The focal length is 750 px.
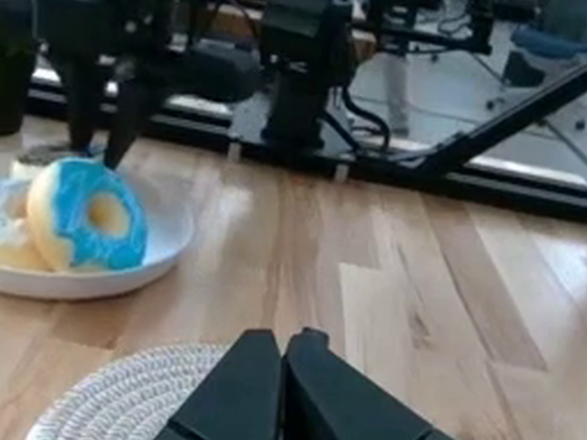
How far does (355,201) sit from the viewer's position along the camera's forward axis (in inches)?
27.28

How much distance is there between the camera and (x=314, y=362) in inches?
3.70

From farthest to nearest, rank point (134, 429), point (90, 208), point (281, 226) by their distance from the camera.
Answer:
point (281, 226)
point (90, 208)
point (134, 429)

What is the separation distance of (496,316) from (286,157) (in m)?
0.282

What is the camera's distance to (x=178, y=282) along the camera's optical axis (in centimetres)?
47.6

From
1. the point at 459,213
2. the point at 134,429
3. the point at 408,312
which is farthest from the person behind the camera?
the point at 459,213

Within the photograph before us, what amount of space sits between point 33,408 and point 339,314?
0.711ft

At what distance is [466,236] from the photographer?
2.206ft

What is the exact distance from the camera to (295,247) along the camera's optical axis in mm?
569

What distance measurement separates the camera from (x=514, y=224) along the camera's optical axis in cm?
72.8

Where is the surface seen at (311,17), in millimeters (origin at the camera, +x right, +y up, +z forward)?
(15, 183, 686)

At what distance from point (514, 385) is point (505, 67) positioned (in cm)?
361.6

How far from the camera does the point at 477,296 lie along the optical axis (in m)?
0.562

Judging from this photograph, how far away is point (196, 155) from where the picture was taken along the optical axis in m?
0.713

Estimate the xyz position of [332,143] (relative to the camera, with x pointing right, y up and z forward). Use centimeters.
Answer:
(3.8, 7.6, 76.5)

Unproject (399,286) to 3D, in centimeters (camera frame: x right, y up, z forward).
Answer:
(7.5, -4.8, 54.4)

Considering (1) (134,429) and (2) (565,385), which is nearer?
(1) (134,429)

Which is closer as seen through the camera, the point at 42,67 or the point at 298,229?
the point at 298,229

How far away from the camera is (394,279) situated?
1.823 ft

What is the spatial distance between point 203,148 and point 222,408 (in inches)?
26.46

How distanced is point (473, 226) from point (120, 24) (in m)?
0.382

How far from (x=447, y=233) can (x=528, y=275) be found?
0.081m
